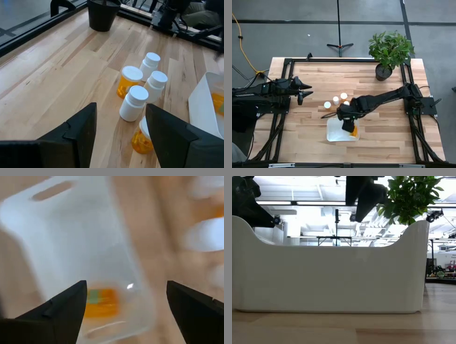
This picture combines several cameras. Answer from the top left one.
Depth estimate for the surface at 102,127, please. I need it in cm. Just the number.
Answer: 28.6
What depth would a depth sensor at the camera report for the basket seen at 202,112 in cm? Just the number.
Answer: 30.3
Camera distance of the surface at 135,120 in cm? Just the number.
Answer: 31.4
